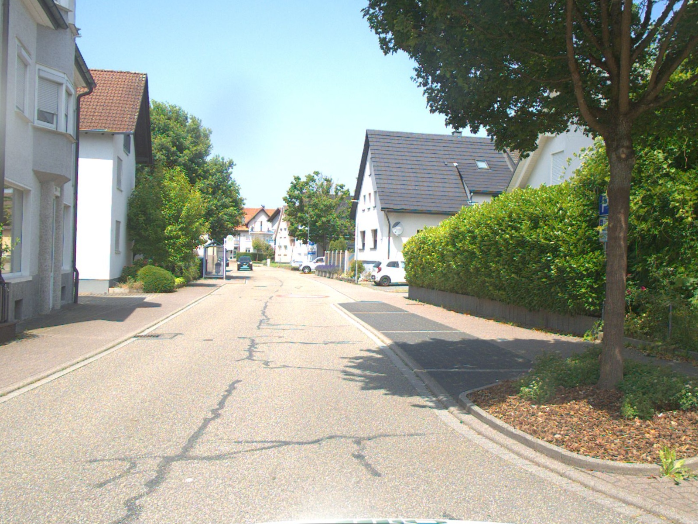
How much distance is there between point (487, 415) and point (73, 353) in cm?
757

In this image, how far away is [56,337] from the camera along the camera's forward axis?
13.4 meters

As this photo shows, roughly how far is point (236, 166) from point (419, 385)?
4518cm

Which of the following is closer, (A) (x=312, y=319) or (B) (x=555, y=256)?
(B) (x=555, y=256)

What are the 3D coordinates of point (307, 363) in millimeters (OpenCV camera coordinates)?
(-632, 1482, 10870)

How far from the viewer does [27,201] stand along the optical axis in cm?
1594

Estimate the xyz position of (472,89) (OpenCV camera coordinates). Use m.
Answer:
(1.35, -1.79, 7.65)

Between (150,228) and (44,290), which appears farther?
(150,228)

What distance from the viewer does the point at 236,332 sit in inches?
606

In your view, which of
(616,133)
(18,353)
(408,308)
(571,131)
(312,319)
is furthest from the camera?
(408,308)

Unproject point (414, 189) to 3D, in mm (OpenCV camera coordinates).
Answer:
(4169, -4411, 44893)

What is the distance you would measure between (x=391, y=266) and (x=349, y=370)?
3095 centimetres

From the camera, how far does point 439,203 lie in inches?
1744

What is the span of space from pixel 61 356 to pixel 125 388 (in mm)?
3207

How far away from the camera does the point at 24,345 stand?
12107 mm

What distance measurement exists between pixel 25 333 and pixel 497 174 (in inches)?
1468

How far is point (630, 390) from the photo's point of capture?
7.05 metres

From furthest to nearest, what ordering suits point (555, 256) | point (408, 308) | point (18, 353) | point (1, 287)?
point (408, 308) > point (555, 256) > point (1, 287) > point (18, 353)

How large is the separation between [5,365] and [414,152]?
39446 mm

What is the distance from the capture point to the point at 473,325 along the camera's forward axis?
56.3ft

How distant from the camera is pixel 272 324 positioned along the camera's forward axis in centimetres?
1728

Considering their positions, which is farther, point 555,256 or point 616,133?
point 555,256

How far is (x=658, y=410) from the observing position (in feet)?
20.6
